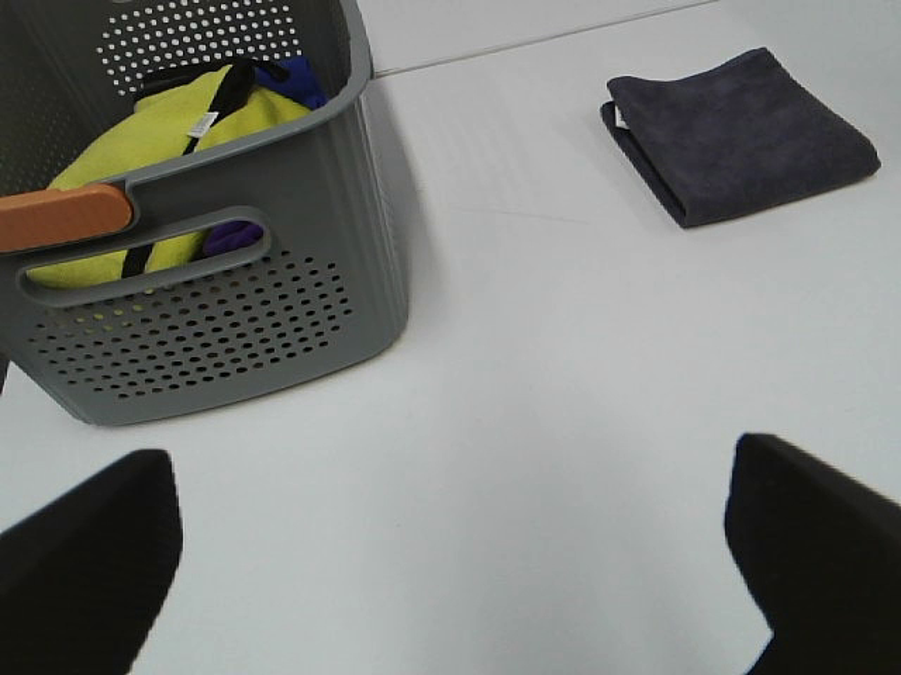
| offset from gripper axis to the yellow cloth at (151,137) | left by 7.5 inches; up by 0.5 inches |
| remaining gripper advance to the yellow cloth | 14.8 inches |
